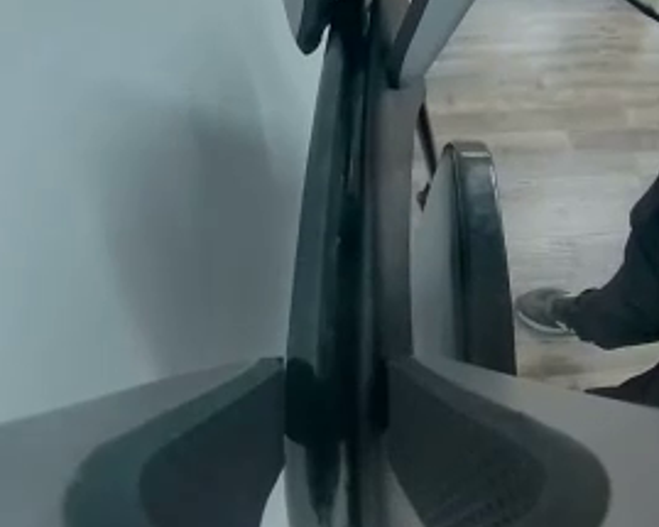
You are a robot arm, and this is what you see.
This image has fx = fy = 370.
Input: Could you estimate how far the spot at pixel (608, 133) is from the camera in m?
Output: about 1.054 m
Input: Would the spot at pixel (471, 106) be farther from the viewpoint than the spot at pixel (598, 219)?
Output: yep
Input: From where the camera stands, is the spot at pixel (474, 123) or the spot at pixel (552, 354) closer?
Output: the spot at pixel (552, 354)
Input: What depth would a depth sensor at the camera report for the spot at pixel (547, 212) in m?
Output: about 1.043 m
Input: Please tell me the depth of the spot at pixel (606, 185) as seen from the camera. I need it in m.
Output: about 1.014 m
